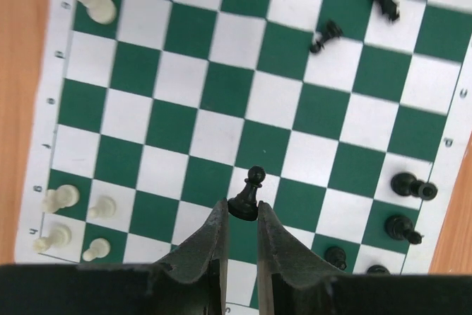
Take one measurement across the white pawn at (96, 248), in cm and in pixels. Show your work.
True size ≈ 2.1 cm
Edges: (84, 252), (109, 245)
Apparent size = √((109 - 84)² + (252 - 245)²) = 26 px
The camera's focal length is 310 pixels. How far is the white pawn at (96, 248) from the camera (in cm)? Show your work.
Distance from the camera = focal length × true size / apparent size = 310 × 2.1 / 26 = 25.0 cm
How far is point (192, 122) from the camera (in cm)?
23.8
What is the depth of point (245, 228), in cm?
24.4
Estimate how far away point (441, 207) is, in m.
0.234
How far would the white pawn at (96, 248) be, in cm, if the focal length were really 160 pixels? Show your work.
Distance from the camera = focal length × true size / apparent size = 160 × 2.1 / 26 = 12.9 cm
